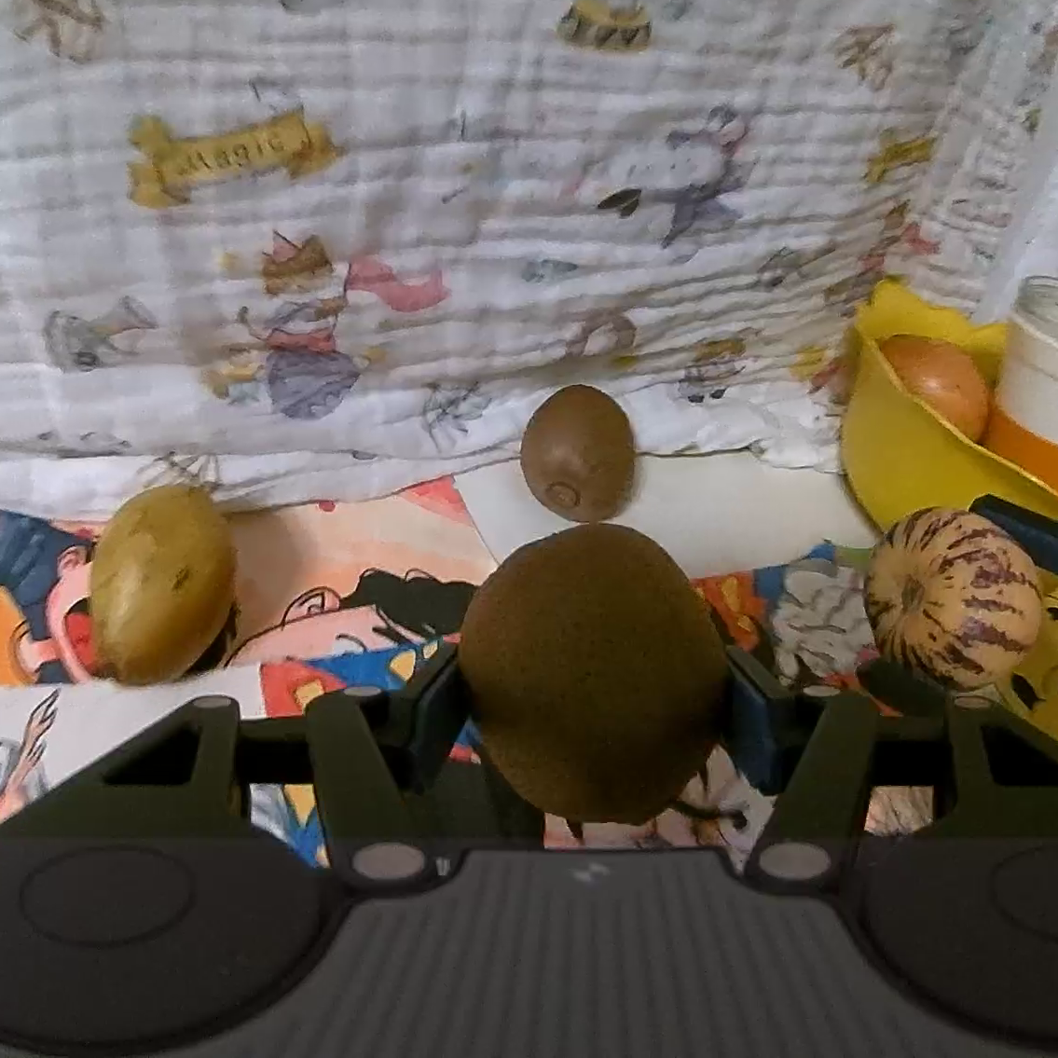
To grasp the yellow-green kiwi seen at (x=593, y=655), the gripper must open about 53 mm.
Checking the printed cloth seen at (x=287, y=163) against the yellow-green kiwi seen at (x=593, y=655), the one with less depth is the yellow-green kiwi.
